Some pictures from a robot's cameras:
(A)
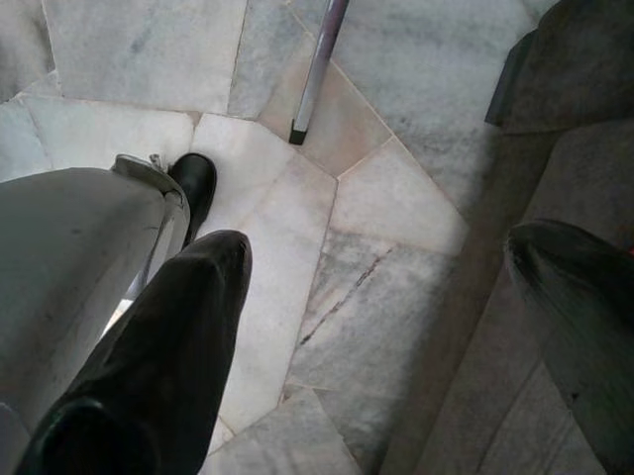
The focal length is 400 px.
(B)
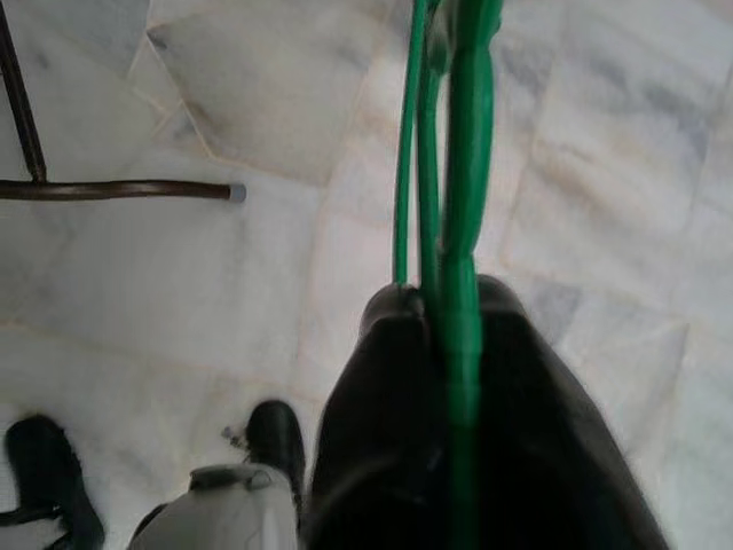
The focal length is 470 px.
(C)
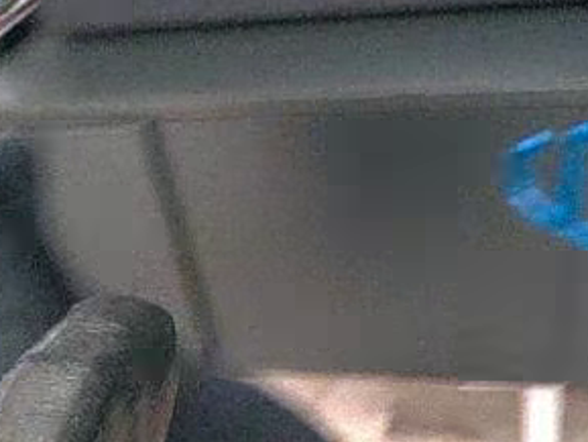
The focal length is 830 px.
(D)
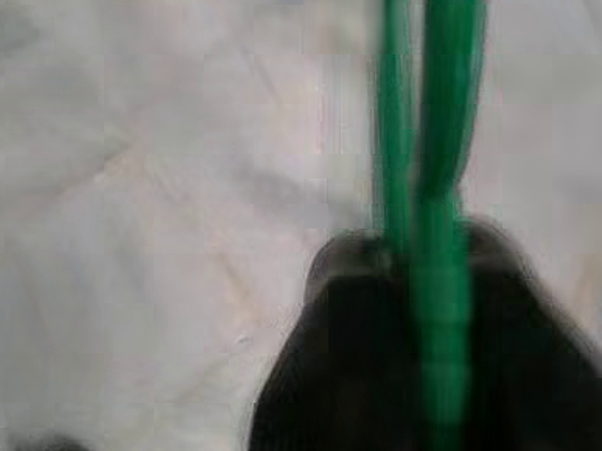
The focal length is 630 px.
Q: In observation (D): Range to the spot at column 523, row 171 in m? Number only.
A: 0.828
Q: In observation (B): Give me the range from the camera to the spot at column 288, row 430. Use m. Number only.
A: 0.616
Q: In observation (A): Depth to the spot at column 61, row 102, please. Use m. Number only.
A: 0.565
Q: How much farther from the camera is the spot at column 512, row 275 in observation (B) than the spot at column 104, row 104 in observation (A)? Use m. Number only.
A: 0.119
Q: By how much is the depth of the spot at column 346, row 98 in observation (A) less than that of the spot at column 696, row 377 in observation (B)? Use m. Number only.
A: 0.111
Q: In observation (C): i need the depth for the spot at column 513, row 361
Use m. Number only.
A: 0.784
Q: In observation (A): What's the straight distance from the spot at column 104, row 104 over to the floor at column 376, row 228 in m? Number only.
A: 0.453
